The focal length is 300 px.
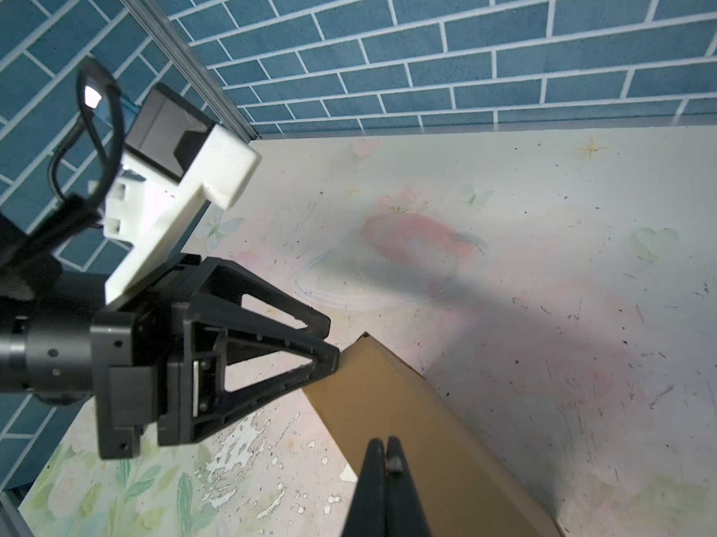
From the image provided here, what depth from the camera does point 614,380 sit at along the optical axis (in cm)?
25.5

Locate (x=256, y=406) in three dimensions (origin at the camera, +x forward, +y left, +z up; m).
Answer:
(0.157, 0.052, -0.067)

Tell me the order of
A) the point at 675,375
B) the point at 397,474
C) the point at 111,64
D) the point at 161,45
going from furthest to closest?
the point at 161,45
the point at 111,64
the point at 675,375
the point at 397,474

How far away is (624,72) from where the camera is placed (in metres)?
0.351

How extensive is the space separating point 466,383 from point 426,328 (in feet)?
0.231

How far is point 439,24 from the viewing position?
1.301 feet

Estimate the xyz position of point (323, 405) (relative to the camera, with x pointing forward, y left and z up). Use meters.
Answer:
(0.165, 0.018, -0.070)

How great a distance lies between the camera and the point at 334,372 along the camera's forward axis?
17.2 centimetres

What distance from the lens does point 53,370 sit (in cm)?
13.6

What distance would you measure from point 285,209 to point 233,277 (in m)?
0.389

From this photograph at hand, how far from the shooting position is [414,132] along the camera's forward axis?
0.527 metres

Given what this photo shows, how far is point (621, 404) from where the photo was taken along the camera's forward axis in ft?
0.803

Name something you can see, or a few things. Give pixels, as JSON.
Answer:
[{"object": "paper box", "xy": [408, 404]}]

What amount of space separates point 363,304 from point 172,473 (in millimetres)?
314

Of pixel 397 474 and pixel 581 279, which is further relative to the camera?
pixel 581 279

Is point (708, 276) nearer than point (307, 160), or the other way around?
point (708, 276)

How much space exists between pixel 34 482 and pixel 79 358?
0.643 meters

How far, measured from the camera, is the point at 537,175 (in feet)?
1.260
